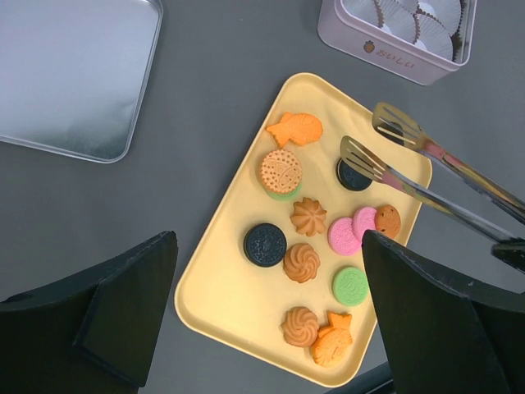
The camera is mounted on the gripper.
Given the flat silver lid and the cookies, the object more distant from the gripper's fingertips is the flat silver lid.
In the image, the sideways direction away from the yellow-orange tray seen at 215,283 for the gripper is right.
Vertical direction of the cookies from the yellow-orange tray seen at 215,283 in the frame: up
